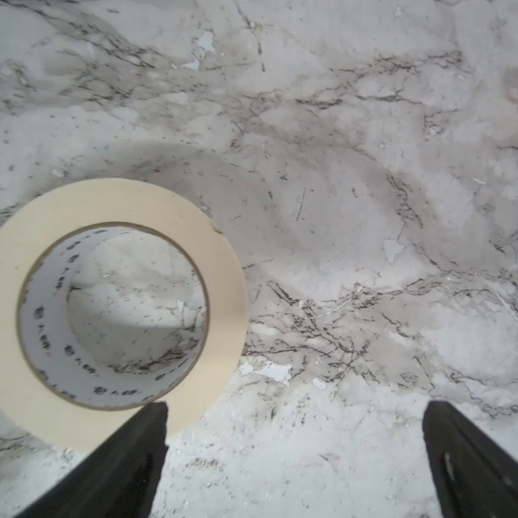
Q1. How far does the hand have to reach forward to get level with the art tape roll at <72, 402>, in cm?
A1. About 2.3 cm, forward only.

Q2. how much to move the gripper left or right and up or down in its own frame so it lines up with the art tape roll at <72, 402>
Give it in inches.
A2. It's 3.7 in to the left and 0.8 in down.

